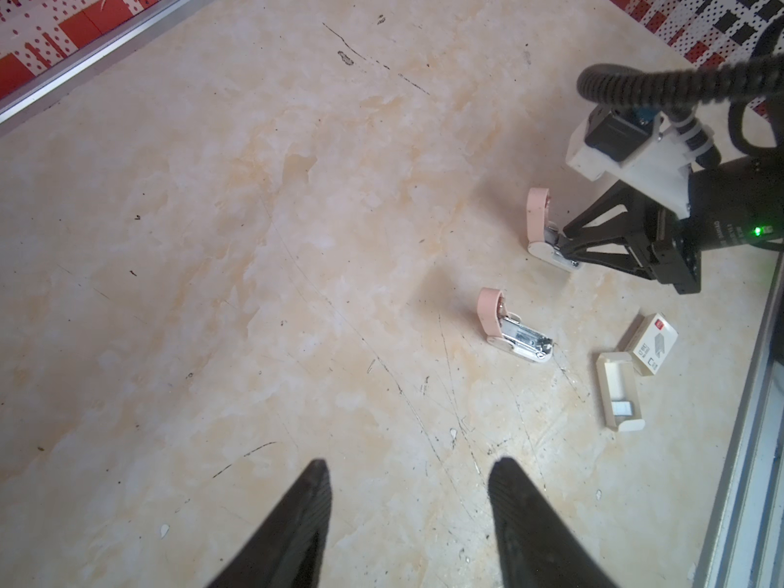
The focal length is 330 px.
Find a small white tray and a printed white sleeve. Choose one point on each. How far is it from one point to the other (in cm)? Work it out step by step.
Small white tray: pixel (617, 376), depth ≈ 32.5 cm
Printed white sleeve: pixel (653, 343), depth ≈ 33.3 cm
Difference in the image plane ≈ 5.0 cm
Depth difference = 33.3 - 32.5 = 0.8 cm
Total distance = √(difference in the image plane² + depth difference²) = √(5.0² + 0.8²) = 5.1 cm
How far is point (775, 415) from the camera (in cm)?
35.6
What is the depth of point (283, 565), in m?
0.063
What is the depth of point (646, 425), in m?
0.326
